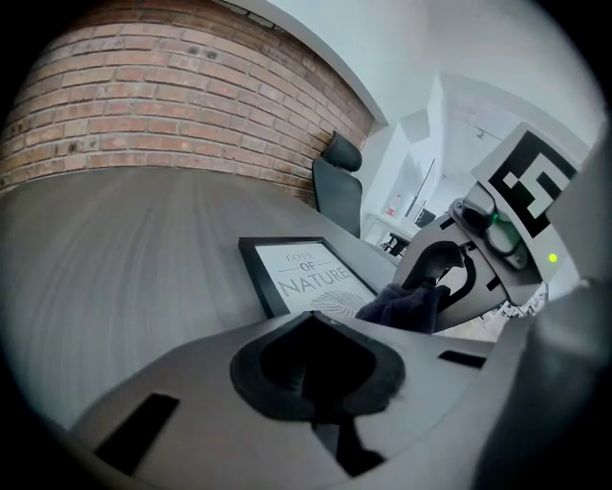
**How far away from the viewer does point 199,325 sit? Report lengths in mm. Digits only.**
83

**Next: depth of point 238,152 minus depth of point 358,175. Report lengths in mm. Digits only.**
-514

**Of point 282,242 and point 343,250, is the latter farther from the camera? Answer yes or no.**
Yes.

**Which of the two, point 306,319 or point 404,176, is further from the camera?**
point 404,176

